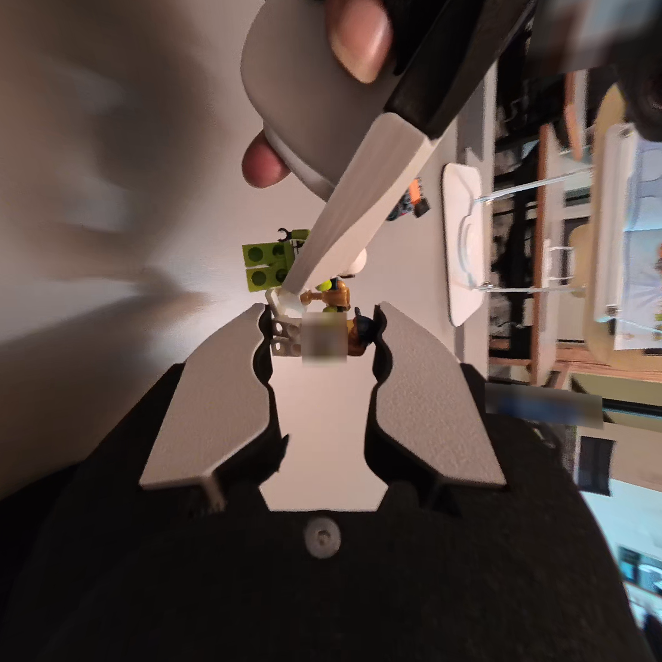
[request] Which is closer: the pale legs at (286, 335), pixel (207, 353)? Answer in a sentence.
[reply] Of the pale legs at (286, 335) and pixel (207, 353), the one in front from the camera's view is pixel (207, 353).
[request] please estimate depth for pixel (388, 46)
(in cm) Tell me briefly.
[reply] The camera is separated from pixel (388, 46) by 6.7 cm.
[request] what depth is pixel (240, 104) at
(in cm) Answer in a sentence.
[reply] Seen from the camera, pixel (240, 104) lies at a depth of 17.0 cm.
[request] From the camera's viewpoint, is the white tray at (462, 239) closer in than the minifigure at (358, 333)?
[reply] No
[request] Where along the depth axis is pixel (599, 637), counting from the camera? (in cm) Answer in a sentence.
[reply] Seen from the camera, pixel (599, 637) lies at a depth of 4.4 cm.
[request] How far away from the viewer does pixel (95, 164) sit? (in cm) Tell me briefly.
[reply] The camera sees pixel (95, 164) at a depth of 12.1 cm.
